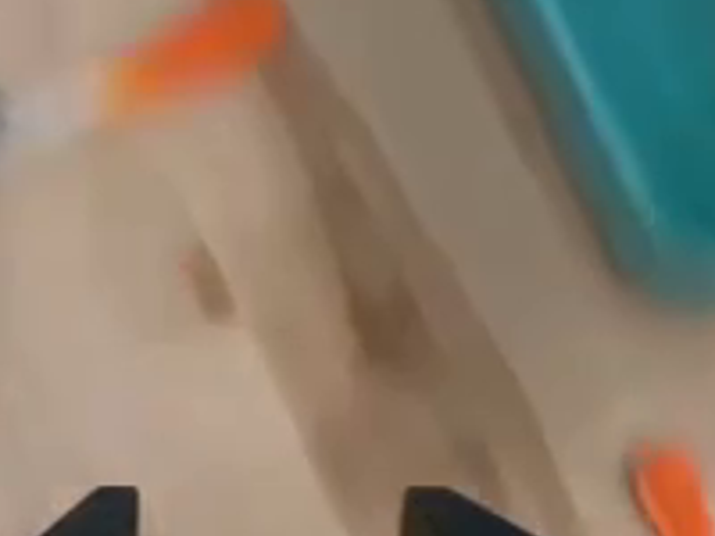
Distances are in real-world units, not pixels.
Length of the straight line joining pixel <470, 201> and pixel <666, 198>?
It comes to 53 mm.
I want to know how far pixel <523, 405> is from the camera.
Pixel <523, 405> sits about 317 mm away.
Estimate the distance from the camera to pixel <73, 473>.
It's about 294 mm away.
